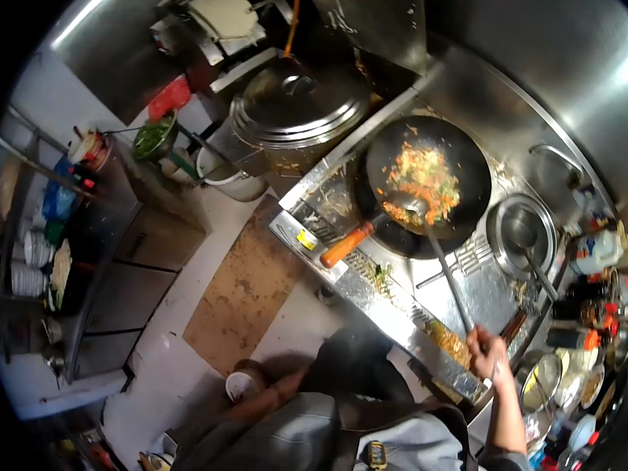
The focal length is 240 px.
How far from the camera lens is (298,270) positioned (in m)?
1.55

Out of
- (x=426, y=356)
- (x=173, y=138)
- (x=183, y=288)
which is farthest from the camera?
(x=183, y=288)

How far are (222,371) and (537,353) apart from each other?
72.70 inches

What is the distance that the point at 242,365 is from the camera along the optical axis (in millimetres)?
1455

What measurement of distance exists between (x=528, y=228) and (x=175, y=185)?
218.1 centimetres

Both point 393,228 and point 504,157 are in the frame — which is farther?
point 504,157

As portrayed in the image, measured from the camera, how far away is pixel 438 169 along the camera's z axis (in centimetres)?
66.3

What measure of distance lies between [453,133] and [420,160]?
0.15 metres

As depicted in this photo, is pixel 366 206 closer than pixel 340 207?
Yes

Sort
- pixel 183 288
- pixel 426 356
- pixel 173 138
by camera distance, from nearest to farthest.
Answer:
pixel 426 356
pixel 173 138
pixel 183 288

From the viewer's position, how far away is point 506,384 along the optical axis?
9.84 inches

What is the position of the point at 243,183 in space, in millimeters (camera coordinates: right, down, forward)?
(-482, -352, 1577)

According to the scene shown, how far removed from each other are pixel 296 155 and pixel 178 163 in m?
1.19

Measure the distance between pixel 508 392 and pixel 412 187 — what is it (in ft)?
1.96

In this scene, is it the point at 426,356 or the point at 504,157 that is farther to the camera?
the point at 504,157

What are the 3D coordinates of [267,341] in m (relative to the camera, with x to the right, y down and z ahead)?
(-0.320, 0.680, 1.456)

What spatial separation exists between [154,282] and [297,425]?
158.1 cm

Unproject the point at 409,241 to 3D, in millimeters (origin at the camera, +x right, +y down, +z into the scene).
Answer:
(249, 15, 599)

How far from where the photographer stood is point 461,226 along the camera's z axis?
1.933ft

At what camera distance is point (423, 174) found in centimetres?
67.2

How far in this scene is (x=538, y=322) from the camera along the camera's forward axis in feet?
1.66

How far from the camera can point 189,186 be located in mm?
1714

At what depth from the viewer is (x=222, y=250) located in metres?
1.66
